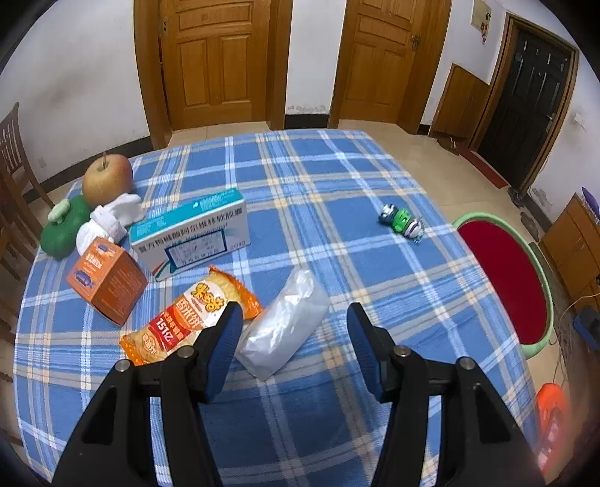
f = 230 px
Looking at this photo, what's the depth of the orange snack wrapper @ (188, 318)? -> 128mm
how far away is the orange snack wrapper @ (188, 318) from the blue plaid tablecloth @ (338, 194) -> 192mm
the small green-white candy wrapper @ (401, 221) or the blue plaid tablecloth @ (338, 194) nearer to camera -> The small green-white candy wrapper
How much distance separates the camera from pixel (295, 55)? -> 1113mm
Out of pixel (181, 83) and pixel (285, 250), which one is the farther away? -> Pixel (181, 83)
i need the depth for pixel (320, 150) -> 307mm
